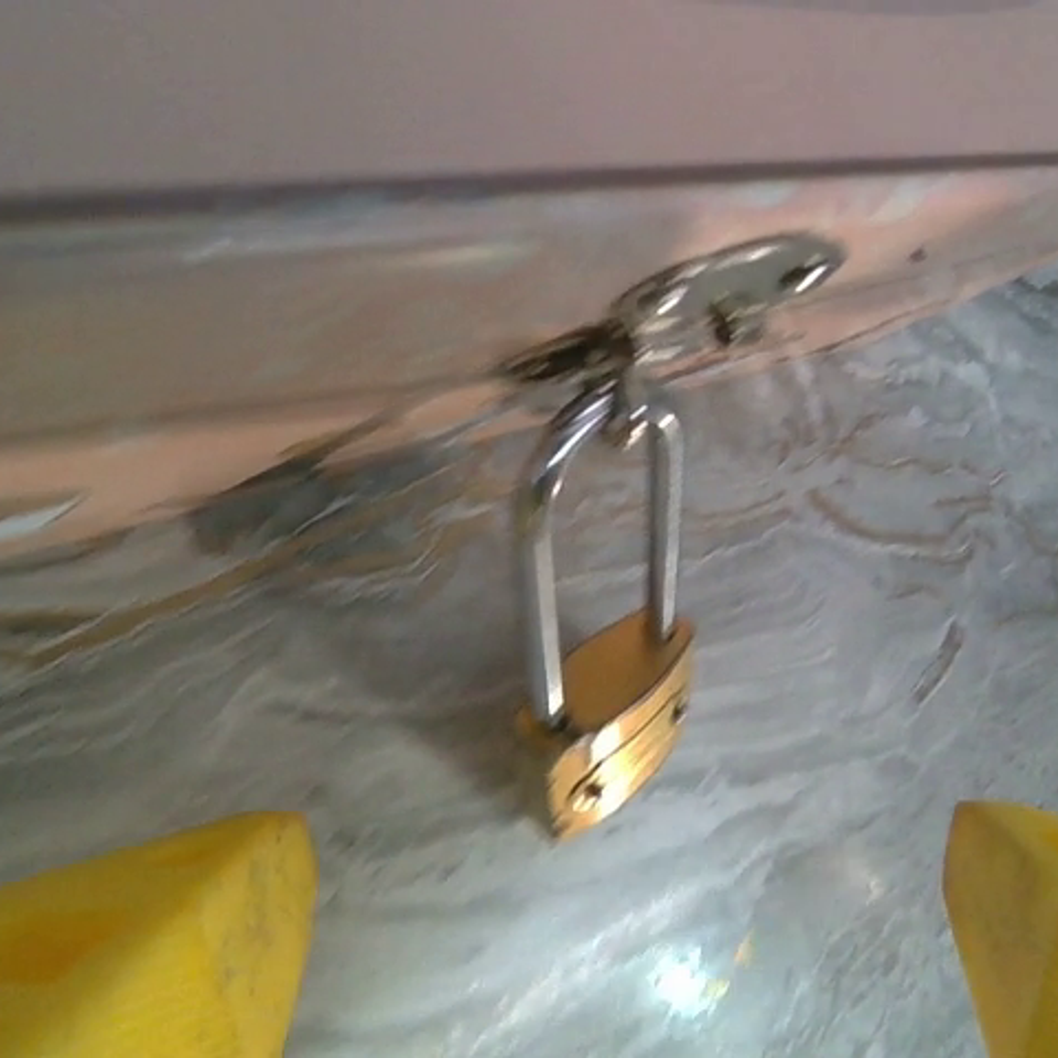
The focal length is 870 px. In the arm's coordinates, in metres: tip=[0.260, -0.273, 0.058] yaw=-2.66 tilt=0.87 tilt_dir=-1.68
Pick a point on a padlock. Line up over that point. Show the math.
Padlock: at (598, 721)
Spot straight below the gripper: (467, 824)
Error right in the image ≈ 0.007 m
Error up in the image ≈ 0.014 m
Image right, in the arm's axes = (cos(yaw), sin(yaw)) = (cos(-2.66), sin(-2.66)) = (-0.886, -0.463)
Image up, in the arm's axes = (-sin(yaw), cos(yaw)) = (0.463, -0.886)
Move = error right × image right + error up × image up = 0.007 × (-0.886, -0.463) + 0.014 × (0.463, -0.886) = (0.000, -0.016) m
Target = tip + move = (0.260, -0.273) + (0.000, -0.016) = (0.260, -0.289) m
Distance to move = √(0.000² + (-0.016)²) = 0.016 m
Already lined up (within 0.02 m)? 0.016 < 0.02, so yes
